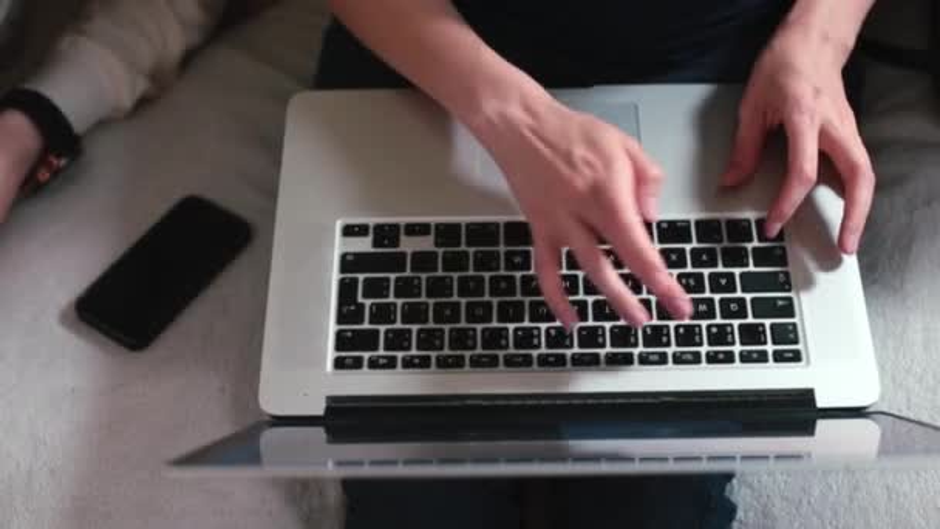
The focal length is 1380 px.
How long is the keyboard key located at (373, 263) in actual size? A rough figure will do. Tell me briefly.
4cm or so.

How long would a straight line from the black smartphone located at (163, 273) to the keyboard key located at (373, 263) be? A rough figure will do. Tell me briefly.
Approximately 16cm.

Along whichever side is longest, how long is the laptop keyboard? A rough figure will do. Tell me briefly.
27cm.

